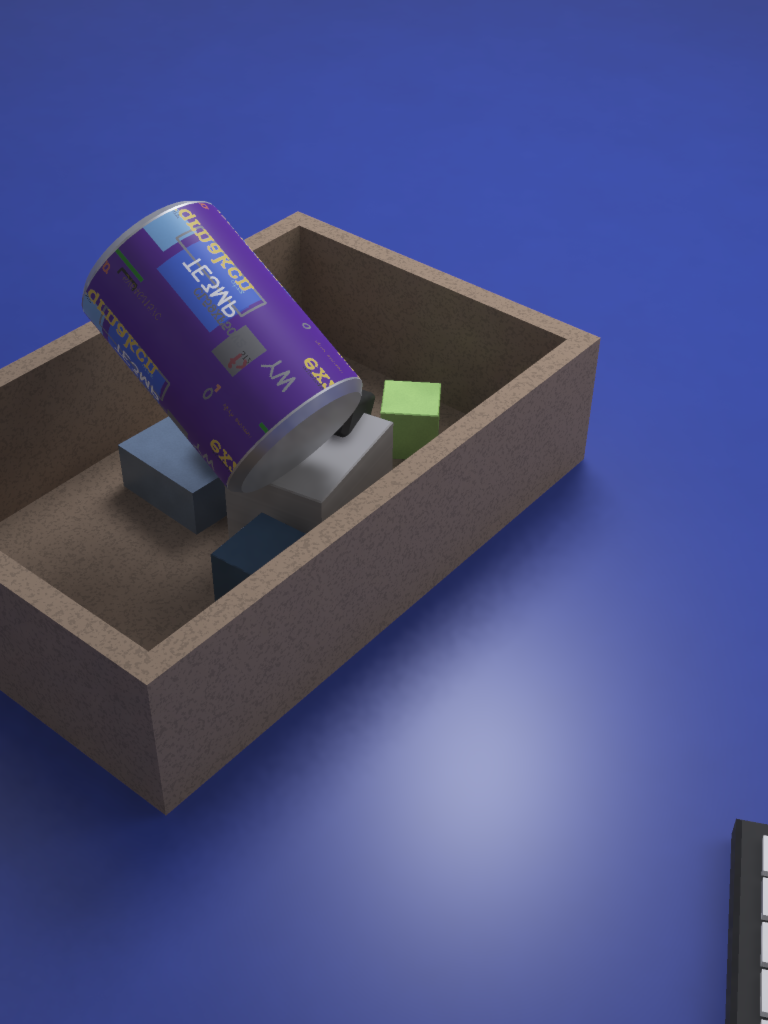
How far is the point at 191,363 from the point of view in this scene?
0.550 meters

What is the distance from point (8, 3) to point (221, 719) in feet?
2.976

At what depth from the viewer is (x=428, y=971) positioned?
47.8 centimetres

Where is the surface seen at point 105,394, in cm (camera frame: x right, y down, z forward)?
(-14.0, -5.9, 67.7)

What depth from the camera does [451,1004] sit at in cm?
46.8

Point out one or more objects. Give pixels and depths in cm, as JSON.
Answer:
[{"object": "can", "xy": [220, 344], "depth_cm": 54.8}]

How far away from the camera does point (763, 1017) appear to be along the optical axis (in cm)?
45.1

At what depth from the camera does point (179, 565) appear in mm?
635

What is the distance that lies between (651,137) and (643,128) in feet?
0.053

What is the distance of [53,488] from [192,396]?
154mm

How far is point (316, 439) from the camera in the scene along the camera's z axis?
23.34 inches

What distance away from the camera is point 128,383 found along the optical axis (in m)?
0.687

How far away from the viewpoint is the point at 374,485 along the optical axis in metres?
0.568

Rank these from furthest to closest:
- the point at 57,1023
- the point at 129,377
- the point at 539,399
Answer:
the point at 129,377, the point at 539,399, the point at 57,1023

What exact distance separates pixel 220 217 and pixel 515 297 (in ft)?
0.961

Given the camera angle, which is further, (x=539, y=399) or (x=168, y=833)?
(x=539, y=399)

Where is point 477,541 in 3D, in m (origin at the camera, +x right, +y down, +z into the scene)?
(0.045, 0.014, 0.646)

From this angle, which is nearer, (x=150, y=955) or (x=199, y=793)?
(x=150, y=955)
